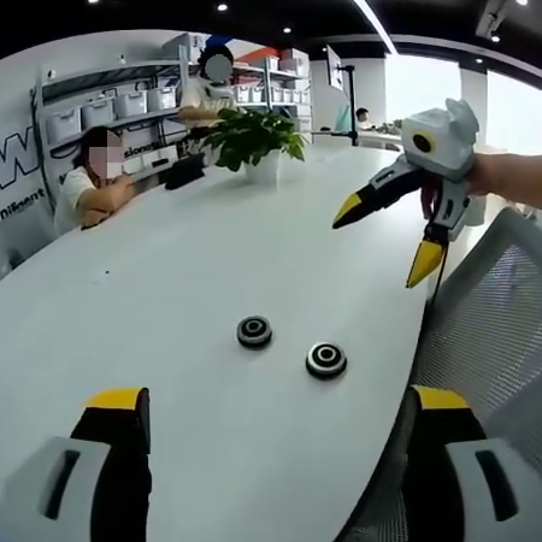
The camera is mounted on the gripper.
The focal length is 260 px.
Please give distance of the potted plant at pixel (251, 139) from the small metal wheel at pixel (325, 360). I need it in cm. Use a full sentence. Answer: A string stretched from the potted plant at pixel (251, 139) to the small metal wheel at pixel (325, 360) would measure 77 centimetres.
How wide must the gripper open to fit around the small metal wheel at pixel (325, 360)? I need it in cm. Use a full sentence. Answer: The small metal wheel at pixel (325, 360) is roughly 4 centimetres across.
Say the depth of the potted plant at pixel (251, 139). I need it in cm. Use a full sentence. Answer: The z-distance from the camera to the potted plant at pixel (251, 139) is 77 centimetres.
